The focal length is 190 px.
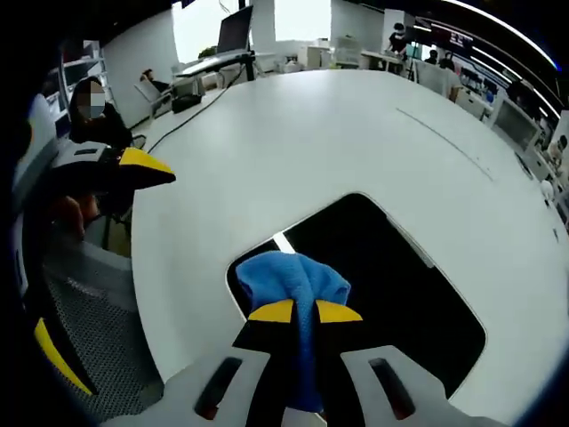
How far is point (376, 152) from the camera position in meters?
0.243

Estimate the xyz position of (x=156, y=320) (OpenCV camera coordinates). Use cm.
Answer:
(-13.2, 9.8, 12.1)

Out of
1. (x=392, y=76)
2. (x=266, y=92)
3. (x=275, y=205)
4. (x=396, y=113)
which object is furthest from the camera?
(x=392, y=76)

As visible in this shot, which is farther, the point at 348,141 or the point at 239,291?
the point at 348,141

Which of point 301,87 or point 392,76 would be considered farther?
point 392,76

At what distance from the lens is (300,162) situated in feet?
0.761

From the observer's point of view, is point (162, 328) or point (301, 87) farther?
point (301, 87)

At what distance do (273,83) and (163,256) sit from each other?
58.3 centimetres

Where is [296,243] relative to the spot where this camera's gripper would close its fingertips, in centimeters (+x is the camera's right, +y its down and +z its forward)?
(-1.0, -3.3, 3.4)

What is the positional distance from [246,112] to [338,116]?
0.190 m

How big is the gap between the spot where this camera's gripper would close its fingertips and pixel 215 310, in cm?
8.0

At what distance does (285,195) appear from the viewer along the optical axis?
0.657 feet

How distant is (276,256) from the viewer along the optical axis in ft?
0.435

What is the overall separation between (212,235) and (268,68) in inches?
214.65

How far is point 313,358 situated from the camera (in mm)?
77

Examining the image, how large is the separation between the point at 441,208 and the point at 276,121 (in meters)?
0.296

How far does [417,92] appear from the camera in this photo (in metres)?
0.522

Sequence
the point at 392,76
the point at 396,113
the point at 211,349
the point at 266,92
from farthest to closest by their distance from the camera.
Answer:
1. the point at 392,76
2. the point at 266,92
3. the point at 396,113
4. the point at 211,349

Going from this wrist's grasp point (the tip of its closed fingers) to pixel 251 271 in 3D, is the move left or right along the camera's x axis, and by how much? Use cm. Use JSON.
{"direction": "left", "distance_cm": 4.3}

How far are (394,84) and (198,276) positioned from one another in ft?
2.813

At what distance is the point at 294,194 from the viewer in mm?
200

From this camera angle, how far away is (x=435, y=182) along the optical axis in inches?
8.16

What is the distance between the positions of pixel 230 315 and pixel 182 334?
2.06 inches

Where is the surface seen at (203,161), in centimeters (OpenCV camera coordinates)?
(-13.8, -8.4, 24.9)

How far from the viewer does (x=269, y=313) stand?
3.44 inches

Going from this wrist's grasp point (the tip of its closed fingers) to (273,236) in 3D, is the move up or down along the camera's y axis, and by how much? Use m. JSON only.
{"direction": "up", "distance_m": 0.038}

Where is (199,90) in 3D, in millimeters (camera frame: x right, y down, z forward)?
(-1160, -1542, 1676)
